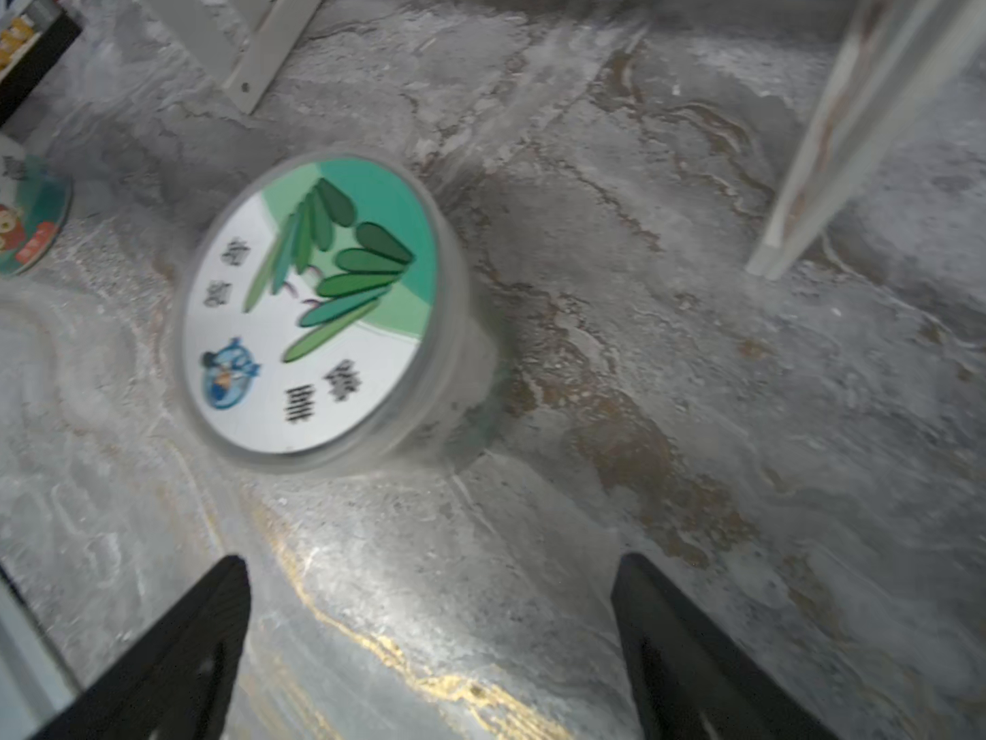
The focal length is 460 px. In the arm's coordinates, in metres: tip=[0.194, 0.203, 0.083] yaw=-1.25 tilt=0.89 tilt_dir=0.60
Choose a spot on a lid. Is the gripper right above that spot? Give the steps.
Lid: pixel (309, 292)
Spot straight below the gripper: (508, 557)
Offset right in the image ≈ -0.032 m
Offset up in the image ≈ 0.062 m
Image right, in the arm's axes = (cos(yaw), sin(yaw)) = (cos(-1.25), sin(-1.25)) = (0.315, -0.949)
Image up, in the arm's axes = (-sin(yaw), cos(yaw)) = (0.949, 0.315)
Move = offset right * image right + offset up * image up = -0.032 * (0.315, -0.949) + 0.062 * (0.949, 0.315) = (0.049, 0.050) m
Goal = tip + move = (0.194, 0.203) + (0.049, 0.050) = (0.243, 0.253) m
Distance to move = sqrt(0.049^2 + 0.050^2) = 0.070 m
Lined up (within 0.02 m)? 0.070 >= 0.02, so no
